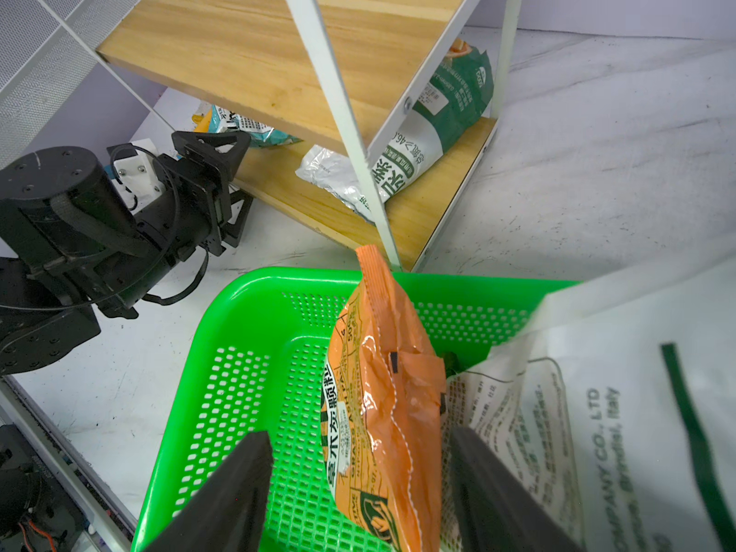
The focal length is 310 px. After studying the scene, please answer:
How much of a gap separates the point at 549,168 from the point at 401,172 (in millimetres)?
174

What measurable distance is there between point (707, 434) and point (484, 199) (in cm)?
31.9

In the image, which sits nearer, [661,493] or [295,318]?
[661,493]

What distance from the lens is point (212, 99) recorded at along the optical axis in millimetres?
197

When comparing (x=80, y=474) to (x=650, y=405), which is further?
(x=80, y=474)

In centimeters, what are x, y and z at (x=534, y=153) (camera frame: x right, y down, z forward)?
(19.0, -13.1, 36.1)

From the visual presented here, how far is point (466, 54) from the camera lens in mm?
316

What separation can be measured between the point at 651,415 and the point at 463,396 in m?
0.108

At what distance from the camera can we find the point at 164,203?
0.287 metres

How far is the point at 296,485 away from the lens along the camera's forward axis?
0.971 ft

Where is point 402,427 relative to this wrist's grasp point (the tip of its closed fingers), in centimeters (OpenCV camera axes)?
(2.0, 1.9, 5.4)

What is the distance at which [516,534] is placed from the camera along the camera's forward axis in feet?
0.212

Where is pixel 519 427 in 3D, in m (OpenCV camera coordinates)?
(0.053, 0.050, 0.112)

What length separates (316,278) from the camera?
25.9 cm

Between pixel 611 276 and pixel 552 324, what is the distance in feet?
0.072

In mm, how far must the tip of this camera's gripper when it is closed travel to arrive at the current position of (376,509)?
77

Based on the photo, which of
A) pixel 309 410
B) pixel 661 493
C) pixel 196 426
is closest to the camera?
pixel 661 493

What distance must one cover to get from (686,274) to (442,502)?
5.28 inches

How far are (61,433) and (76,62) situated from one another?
0.449 m

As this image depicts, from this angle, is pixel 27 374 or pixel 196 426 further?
pixel 27 374

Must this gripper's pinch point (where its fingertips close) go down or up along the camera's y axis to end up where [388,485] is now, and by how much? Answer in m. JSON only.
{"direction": "down", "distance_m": 0.040}

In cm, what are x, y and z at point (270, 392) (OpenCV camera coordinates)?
(-10.4, 11.4, 32.5)

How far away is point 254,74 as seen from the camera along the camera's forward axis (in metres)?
0.188

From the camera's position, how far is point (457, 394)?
18.0 centimetres

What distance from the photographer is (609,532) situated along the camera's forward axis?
0.252 ft

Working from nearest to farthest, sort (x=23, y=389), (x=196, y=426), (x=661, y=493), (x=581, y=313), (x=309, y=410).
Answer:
(x=661, y=493)
(x=581, y=313)
(x=196, y=426)
(x=309, y=410)
(x=23, y=389)

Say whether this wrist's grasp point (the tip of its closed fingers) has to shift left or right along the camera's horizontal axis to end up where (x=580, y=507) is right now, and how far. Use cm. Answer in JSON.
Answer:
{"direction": "right", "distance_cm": 5.9}
